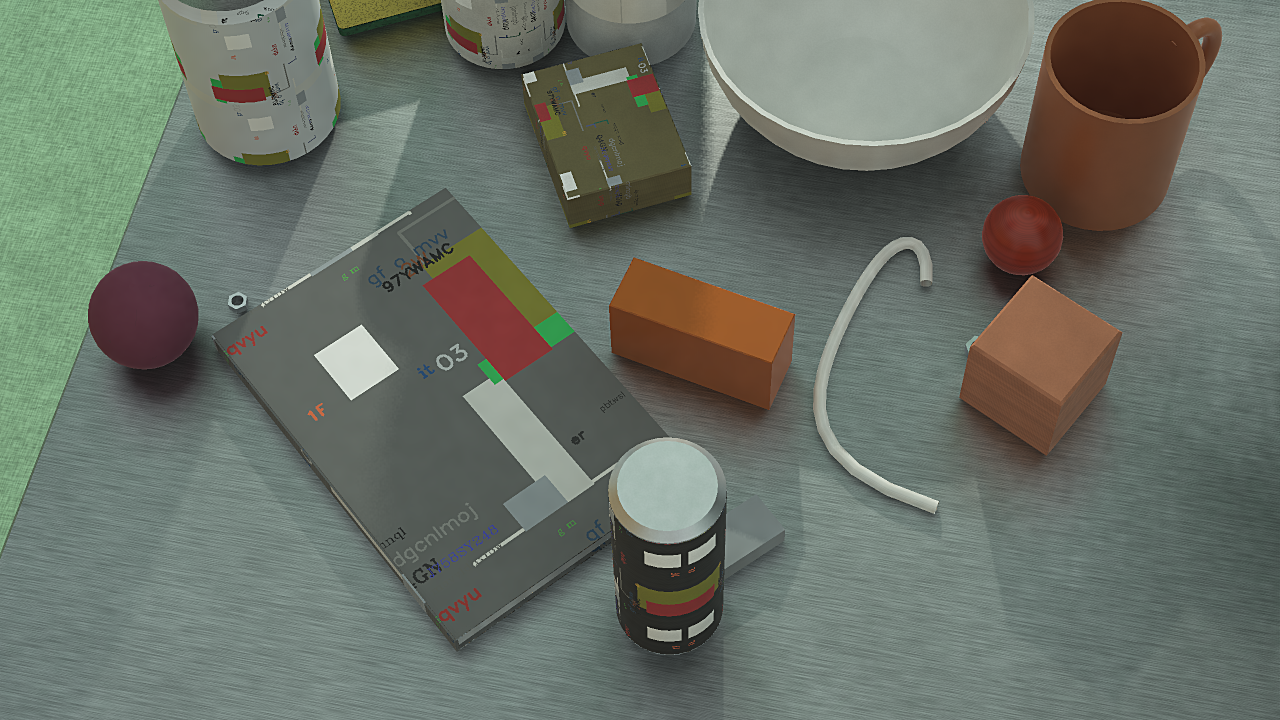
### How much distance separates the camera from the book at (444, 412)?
About 114.3 cm.

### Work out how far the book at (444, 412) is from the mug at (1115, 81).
About 41.3 cm.

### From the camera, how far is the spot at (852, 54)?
About 126.8 cm.

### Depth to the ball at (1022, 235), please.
About 116.1 cm.

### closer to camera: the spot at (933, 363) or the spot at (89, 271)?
The spot at (933, 363).

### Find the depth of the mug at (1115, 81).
About 122.1 cm.

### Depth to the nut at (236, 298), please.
About 119.4 cm.

